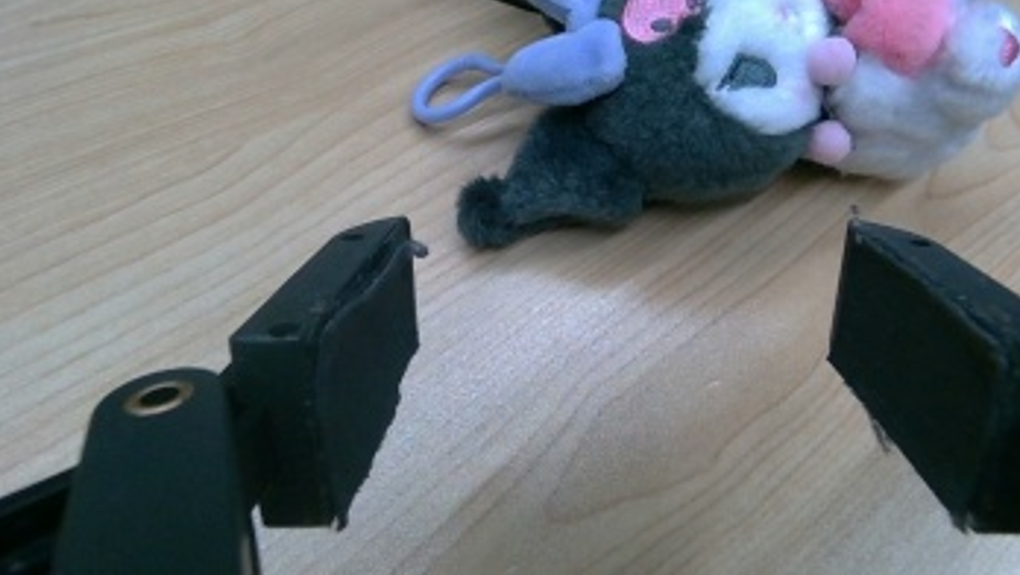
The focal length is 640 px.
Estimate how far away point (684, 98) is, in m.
0.136
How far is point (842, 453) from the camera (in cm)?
12.8
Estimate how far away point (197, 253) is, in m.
0.155
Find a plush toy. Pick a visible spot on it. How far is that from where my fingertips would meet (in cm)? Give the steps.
Where the fingertips would meet: at (620, 265), depth ~ 11.4 cm
Plush toy: at (684, 68), depth ~ 13.7 cm
Ahead = object depth - fingertip depth = 13.7 - 11.4 = 2.3 cm
Right of the fingertips ~ 1.6 cm
Down from the fingertips ~ -4.1 cm
Total distance = sqrt(ahead**2 + right**2 + down**2) = sqrt(2.3**2 + 1.6**2 + (-4.1)**2) = 5.0 cm
